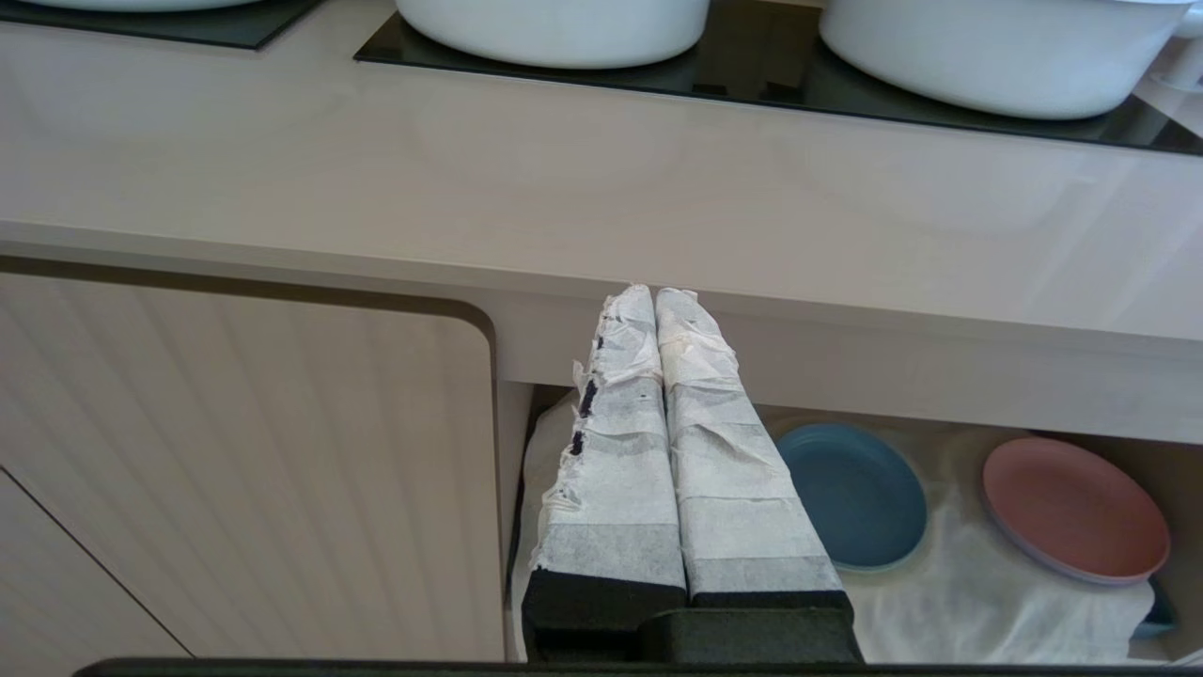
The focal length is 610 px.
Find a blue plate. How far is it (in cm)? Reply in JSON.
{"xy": [851, 495], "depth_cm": 77.1}
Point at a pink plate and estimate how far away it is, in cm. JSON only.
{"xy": [1070, 508], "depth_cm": 76.7}
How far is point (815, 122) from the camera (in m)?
0.53
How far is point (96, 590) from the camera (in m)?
0.62
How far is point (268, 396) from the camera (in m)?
0.41
